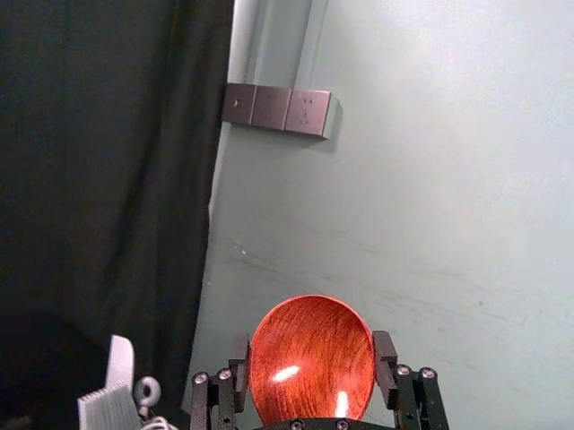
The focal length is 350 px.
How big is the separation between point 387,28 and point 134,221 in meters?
0.654

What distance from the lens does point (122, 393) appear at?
0.229 m

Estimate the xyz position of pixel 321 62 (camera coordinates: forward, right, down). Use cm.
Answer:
(71.9, 7.2, -31.5)

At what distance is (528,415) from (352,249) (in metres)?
0.389

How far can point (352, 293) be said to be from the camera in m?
0.708

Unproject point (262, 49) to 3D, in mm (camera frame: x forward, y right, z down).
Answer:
(780, -53, -369)

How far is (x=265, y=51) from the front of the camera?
30.62 inches

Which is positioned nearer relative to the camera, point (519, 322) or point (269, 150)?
point (519, 322)

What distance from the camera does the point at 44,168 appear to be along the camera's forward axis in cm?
64.1

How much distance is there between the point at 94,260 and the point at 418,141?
0.700 meters

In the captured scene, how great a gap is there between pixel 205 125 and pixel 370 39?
15.50 inches

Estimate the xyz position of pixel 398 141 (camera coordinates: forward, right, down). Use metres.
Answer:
(0.651, 0.207, -0.139)

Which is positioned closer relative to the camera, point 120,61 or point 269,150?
point 120,61

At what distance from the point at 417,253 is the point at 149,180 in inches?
22.81

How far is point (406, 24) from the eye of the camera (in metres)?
0.634

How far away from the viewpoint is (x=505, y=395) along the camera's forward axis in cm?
58.1

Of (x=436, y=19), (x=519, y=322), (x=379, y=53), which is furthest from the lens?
(x=379, y=53)

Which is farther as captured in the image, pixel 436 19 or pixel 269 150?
pixel 269 150

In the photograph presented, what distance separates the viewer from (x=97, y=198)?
720 mm

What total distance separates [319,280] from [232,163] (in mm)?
344

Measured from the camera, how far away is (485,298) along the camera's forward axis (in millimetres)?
590

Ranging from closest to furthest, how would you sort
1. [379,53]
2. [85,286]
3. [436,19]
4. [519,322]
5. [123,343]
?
[123,343], [519,322], [436,19], [379,53], [85,286]

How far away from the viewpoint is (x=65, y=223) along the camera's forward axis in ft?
2.273
